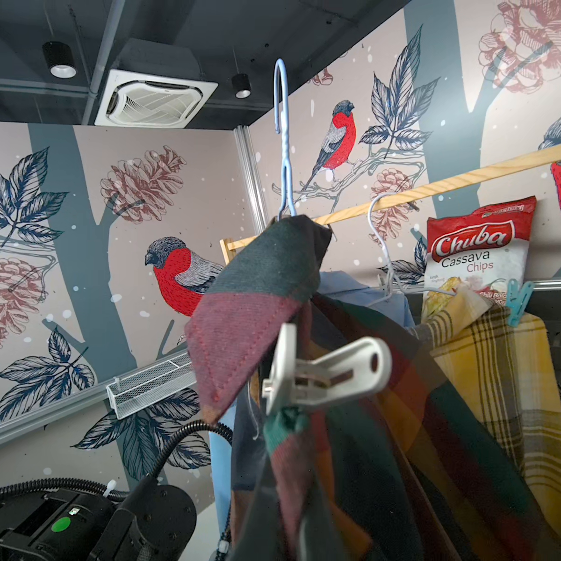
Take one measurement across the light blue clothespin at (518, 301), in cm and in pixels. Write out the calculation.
Actual size ≈ 4.6 cm
Edges: (515, 326), (520, 287)
Apparent size = √((520 − 515)² + (326 − 287)²) = 39 px
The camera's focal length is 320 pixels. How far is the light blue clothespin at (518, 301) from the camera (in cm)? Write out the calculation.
Distance = focal length × actual size ÷ apparent size = 320 × 4.6 ÷ 39 = 37.7 cm
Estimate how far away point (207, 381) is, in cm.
8.9
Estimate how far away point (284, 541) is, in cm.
6.2
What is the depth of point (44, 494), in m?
0.337
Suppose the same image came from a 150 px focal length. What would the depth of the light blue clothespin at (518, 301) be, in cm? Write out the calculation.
Distance = focal length × actual size ÷ apparent size = 150 × 4.6 ÷ 39 = 17.7 cm
